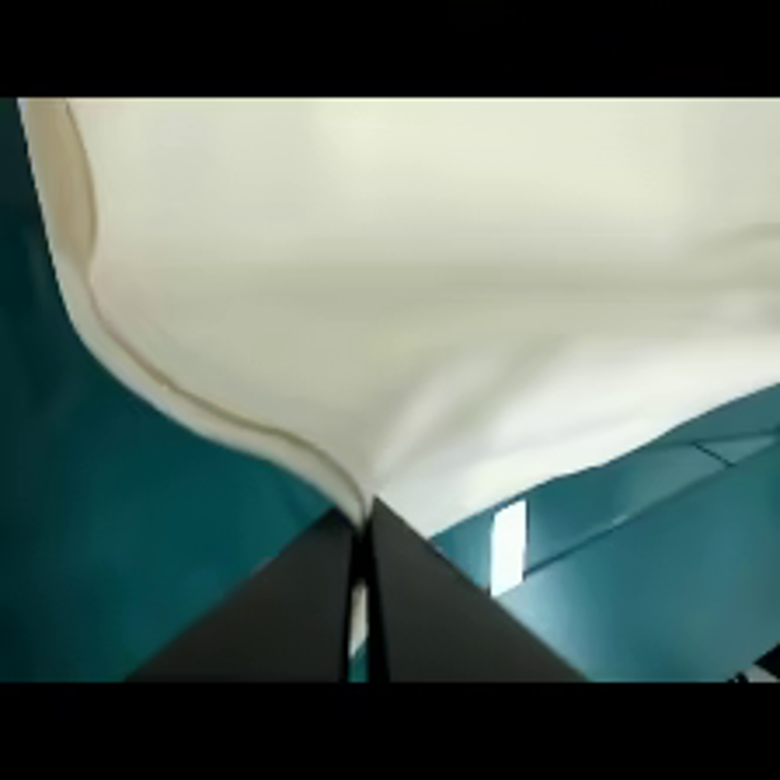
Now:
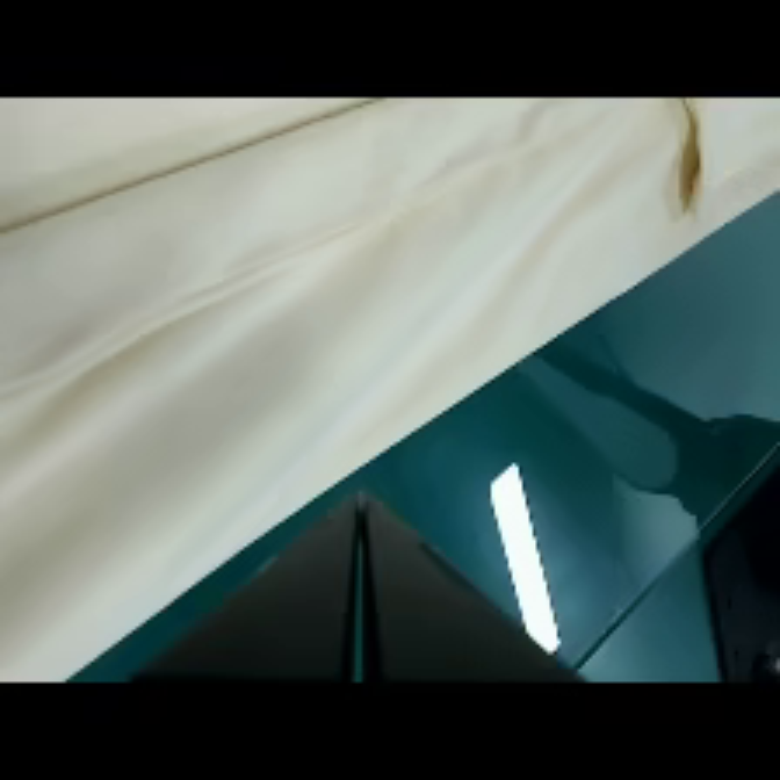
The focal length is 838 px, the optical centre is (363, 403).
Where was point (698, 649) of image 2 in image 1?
out of view
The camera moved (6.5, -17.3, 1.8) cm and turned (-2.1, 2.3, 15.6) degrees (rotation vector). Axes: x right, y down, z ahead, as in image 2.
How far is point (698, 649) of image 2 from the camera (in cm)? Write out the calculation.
Match in image 1: out of view, so can't triangulate
Depth by eye ≈ 55.7 cm
